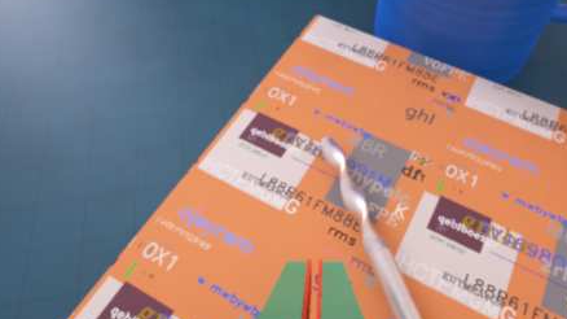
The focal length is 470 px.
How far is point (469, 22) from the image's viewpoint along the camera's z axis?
200mm

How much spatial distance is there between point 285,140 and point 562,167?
11.4 cm

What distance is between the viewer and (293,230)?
174mm

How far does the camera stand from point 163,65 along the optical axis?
25.4 cm

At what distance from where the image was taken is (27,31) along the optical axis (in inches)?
10.68

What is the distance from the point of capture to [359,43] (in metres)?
0.224

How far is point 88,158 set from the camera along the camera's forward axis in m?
0.224

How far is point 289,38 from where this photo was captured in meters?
0.263

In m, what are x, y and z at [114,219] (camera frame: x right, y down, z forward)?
(-0.071, 0.025, 0.207)

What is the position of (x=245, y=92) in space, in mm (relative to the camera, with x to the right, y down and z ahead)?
(-19, -35, 242)

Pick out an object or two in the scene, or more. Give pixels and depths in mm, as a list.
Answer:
- book (431, 186): 181 mm

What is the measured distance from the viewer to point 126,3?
0.926 ft
